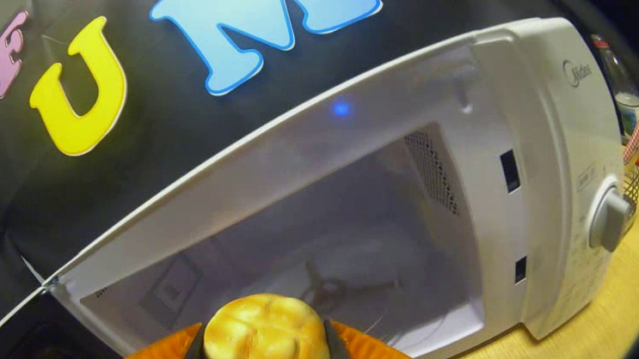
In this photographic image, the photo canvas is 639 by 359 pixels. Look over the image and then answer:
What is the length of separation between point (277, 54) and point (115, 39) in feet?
1.128

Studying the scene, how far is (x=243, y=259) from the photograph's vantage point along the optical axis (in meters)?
0.382

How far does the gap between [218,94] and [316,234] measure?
0.312 m

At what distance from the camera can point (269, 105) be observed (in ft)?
1.484

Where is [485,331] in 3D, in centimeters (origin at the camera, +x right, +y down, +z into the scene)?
(14.5, 13.1, 16.7)

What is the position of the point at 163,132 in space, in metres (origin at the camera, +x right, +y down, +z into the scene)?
(-0.276, -0.107, 0.451)

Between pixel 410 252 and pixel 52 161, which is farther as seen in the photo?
pixel 52 161

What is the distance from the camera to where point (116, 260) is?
122 millimetres

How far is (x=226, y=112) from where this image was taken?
0.451 metres

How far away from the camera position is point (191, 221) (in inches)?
4.68

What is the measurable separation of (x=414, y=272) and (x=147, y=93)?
0.532 metres

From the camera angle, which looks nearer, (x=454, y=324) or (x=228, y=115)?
(x=454, y=324)

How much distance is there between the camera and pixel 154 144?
45.4 cm

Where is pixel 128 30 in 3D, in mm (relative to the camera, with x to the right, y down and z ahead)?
(-350, -369, 392)

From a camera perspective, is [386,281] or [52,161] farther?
[52,161]

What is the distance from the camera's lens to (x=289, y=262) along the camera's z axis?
37.5cm

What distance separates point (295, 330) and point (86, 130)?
603 mm

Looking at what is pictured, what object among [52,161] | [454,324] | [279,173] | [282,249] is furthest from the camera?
[52,161]

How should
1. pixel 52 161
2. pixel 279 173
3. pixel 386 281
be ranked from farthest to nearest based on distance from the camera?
pixel 52 161 → pixel 386 281 → pixel 279 173

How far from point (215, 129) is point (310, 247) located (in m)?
0.280

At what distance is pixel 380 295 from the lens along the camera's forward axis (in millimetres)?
256

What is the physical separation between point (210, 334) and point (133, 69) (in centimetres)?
54.5

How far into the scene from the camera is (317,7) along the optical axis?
0.399 m
